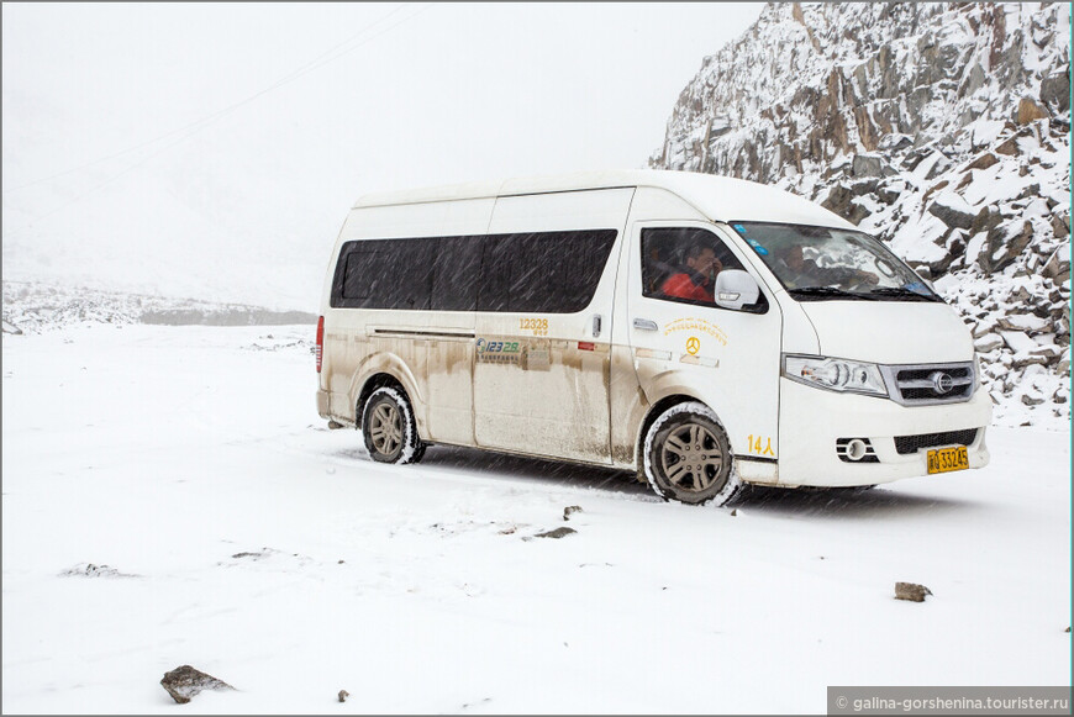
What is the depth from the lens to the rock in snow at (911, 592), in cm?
465.2
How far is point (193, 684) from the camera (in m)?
3.54
